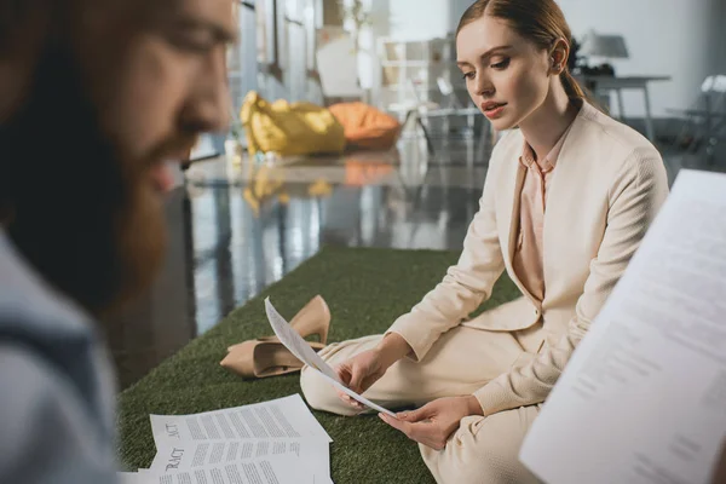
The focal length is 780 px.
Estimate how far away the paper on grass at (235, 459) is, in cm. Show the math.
Endpoints: (139, 469), (330, 469)
Real span ≈ 31.4 cm
Span in pixels = 330 - 139 = 191 px
Depth = focal length × real span / span in pixels = 780 × 31.4 / 191 = 128.2 cm
